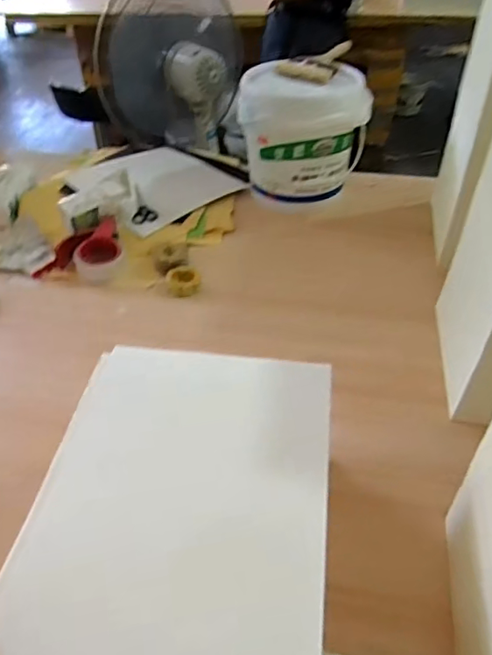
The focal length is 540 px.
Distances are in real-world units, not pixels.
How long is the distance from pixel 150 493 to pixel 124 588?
9.0 cm

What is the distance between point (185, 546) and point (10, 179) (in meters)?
1.015

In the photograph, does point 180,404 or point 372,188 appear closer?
point 180,404

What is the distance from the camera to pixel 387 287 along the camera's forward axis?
1056 mm

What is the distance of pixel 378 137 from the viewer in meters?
2.644

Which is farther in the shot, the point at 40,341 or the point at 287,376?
the point at 40,341

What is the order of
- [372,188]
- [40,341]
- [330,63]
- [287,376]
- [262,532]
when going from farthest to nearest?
[372,188]
[330,63]
[40,341]
[287,376]
[262,532]

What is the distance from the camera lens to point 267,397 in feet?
1.938

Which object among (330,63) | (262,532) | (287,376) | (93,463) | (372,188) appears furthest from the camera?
(372,188)

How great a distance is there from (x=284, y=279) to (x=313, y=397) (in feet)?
1.714

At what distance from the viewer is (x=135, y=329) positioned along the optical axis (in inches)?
38.77

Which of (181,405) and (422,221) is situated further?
(422,221)

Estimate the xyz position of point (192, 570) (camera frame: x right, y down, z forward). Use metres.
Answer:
(-0.048, 0.215, 0.474)

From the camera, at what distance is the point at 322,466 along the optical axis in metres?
0.528

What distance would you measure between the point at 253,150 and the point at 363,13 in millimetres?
1611

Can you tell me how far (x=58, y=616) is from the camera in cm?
43.6

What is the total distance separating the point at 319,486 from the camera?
0.514m

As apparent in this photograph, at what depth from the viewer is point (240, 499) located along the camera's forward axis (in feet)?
1.698

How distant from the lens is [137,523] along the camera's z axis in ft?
1.660

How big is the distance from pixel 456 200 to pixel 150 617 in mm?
833

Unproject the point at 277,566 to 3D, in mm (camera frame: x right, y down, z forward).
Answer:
(28, 207, 466)

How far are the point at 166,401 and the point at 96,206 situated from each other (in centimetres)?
61.4

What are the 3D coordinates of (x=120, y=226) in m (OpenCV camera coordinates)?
(-0.260, -0.209, 1.118)
